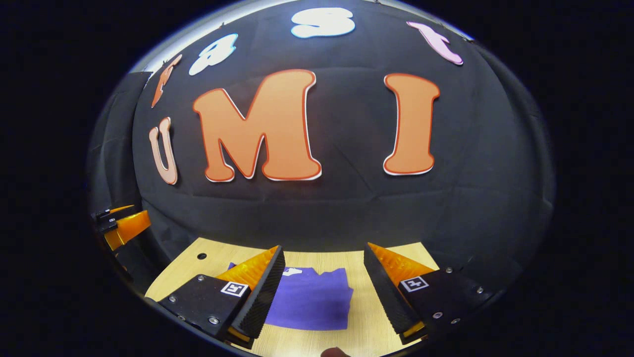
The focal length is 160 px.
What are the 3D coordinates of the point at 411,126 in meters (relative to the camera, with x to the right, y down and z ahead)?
(0.226, -0.156, 0.313)

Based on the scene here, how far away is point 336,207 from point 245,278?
380mm

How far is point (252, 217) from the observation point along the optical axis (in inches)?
19.25

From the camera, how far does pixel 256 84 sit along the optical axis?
0.282 meters

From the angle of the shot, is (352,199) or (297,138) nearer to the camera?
(297,138)

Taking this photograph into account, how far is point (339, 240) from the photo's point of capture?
0.537 meters

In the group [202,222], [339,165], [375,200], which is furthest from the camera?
[202,222]

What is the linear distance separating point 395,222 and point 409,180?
0.183 metres

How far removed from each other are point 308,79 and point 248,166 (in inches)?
11.11

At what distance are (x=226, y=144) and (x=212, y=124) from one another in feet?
0.264

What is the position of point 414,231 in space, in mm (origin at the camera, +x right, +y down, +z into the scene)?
(375, 214, 508)

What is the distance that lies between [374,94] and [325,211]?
374mm

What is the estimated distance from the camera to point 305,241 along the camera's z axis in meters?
0.546

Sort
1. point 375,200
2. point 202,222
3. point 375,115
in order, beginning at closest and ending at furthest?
point 375,115
point 375,200
point 202,222

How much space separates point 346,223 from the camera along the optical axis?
485 millimetres

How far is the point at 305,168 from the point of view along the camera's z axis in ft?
1.253

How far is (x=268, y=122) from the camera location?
0.325 metres

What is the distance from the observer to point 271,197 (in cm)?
43.8

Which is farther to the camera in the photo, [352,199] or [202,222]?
[202,222]

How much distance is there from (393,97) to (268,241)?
66.6cm

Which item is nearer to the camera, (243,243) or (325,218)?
(325,218)

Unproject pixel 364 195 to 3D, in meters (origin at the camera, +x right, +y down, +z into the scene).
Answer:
(0.127, 0.037, 0.420)

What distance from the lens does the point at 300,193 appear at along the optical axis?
423mm
